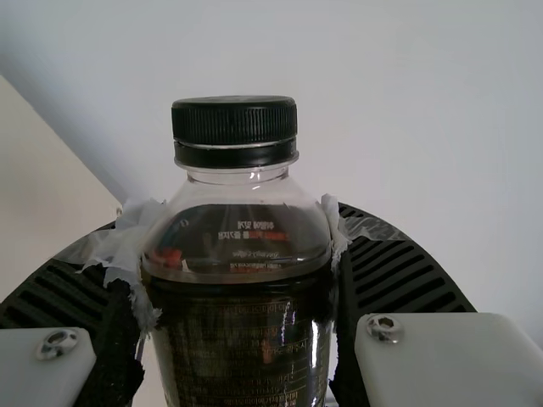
**Question:** What's the depth of the surface at [354, 14] in this frame? I need it in cm. Format: JSON
**Answer:** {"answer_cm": 44.7}

**Question:** What's the camera depth reading for the surface at [92, 195]? I need it in cm. Format: JSON
**Answer:** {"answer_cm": 55.2}

**Question:** What's the spatial distance between the surface at [227, 303] and the surface at [333, 147]? I need it in cm. Format: JSON
**Answer:** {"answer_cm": 51.6}

**Question:** What is the depth value of the surface at [333, 147]? I need it in cm. Format: JSON
**Answer:** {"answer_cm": 57.4}

**Question:** What is the depth value of the surface at [365, 197]? I need it in cm. Format: JSON
**Answer:** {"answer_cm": 65.0}

**Question:** Say the depth of the surface at [492, 169]. I need it in cm. Format: JSON
**Answer:** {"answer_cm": 60.9}

